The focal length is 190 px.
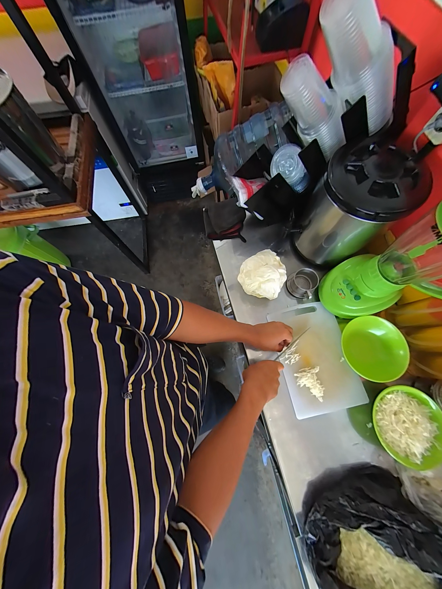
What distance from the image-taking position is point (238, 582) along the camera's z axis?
3.159 ft

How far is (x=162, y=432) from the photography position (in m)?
0.27

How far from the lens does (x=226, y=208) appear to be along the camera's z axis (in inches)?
27.58

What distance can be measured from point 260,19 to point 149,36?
0.88 meters

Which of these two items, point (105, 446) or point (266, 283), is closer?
point (105, 446)

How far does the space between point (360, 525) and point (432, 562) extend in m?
0.11

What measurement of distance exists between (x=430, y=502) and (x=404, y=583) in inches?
6.19

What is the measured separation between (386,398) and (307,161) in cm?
64.7

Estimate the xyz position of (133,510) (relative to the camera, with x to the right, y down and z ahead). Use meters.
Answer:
(-0.084, 0.209, 0.183)

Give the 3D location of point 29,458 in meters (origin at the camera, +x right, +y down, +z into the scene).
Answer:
(-0.146, 0.125, 0.144)

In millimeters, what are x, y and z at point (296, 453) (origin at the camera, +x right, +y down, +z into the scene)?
(199, 422, 499)

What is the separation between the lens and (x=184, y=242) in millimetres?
1581

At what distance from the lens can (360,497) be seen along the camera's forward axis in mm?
423

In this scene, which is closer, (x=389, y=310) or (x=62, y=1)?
(x=389, y=310)

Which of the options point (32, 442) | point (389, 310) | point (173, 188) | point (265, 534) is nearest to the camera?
point (32, 442)

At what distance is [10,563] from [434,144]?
2.691 feet

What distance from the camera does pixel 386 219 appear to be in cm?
40.7

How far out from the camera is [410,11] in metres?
0.41

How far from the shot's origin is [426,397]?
1.503ft

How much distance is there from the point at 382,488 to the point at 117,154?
192.8cm

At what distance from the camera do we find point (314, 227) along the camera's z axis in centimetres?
57.7

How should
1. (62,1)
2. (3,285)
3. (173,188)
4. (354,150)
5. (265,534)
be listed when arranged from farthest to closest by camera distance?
(173,188) → (265,534) → (62,1) → (354,150) → (3,285)

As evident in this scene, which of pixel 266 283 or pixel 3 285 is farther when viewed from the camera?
pixel 266 283
